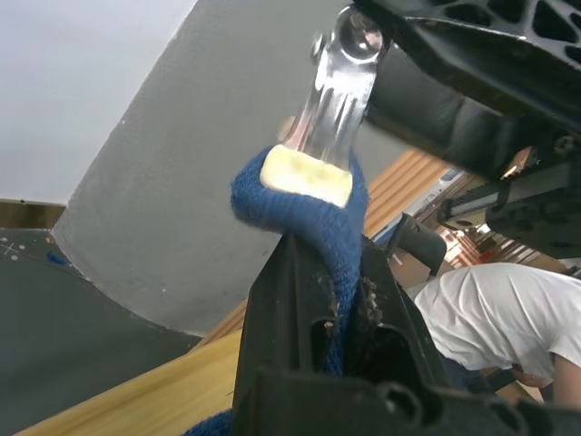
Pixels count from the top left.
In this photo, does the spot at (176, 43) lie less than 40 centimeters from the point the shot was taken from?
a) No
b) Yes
a
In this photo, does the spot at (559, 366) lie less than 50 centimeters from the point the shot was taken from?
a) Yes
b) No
b
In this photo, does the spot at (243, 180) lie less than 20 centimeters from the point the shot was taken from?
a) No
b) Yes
b
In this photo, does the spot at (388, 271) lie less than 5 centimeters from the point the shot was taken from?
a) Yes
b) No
b
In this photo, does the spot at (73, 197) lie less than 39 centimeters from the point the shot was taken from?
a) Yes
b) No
b
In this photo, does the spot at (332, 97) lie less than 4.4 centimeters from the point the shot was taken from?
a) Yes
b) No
b
